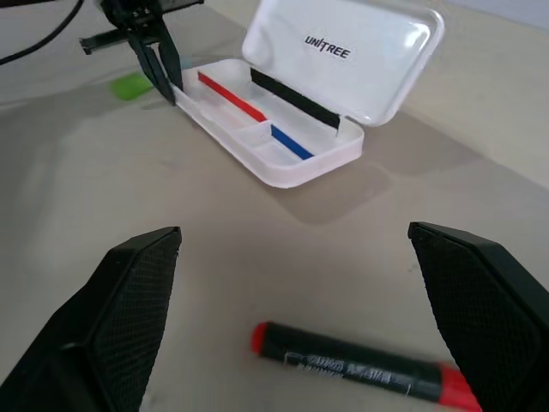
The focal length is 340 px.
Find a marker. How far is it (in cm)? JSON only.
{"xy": [427, 381], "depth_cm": 16.2}
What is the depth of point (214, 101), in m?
0.35
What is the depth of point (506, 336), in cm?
6.2
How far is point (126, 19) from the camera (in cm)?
29.8
